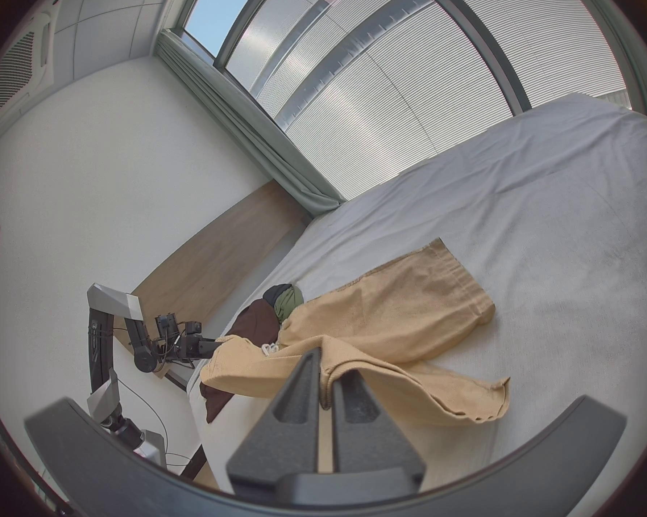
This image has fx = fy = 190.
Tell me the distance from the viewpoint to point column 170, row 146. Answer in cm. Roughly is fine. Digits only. 94
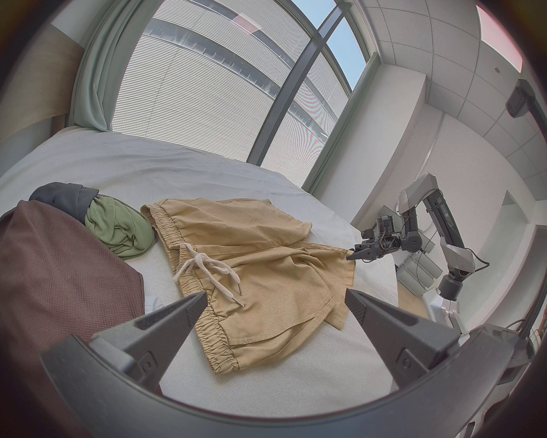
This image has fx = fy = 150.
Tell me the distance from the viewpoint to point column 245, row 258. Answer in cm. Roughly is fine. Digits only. 26
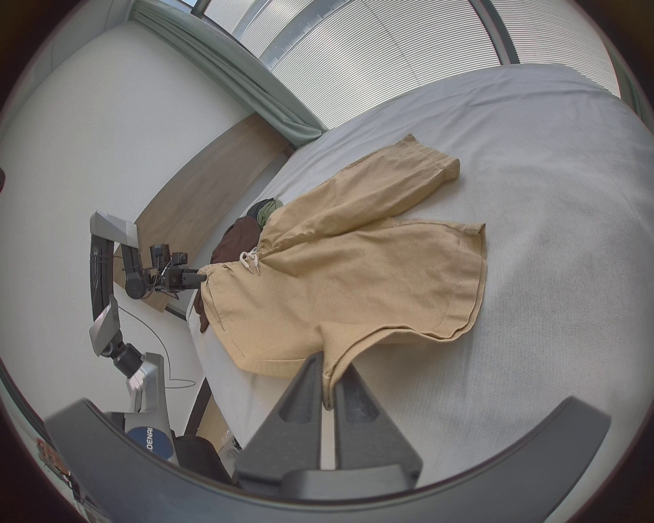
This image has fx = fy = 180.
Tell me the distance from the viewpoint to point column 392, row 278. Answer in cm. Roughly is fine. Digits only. 18
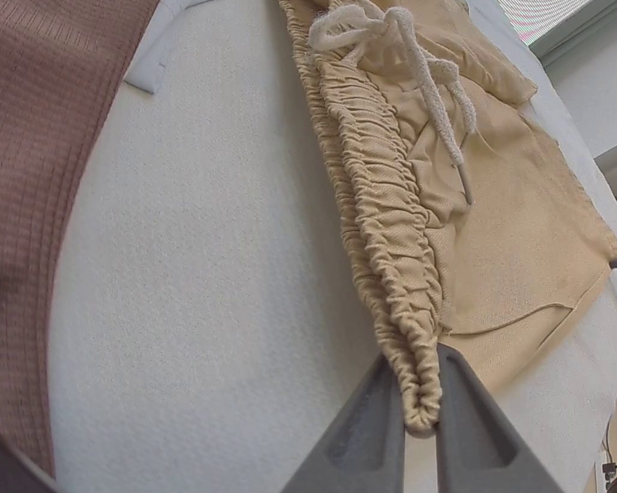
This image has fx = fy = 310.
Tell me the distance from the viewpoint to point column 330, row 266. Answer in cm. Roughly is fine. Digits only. 12
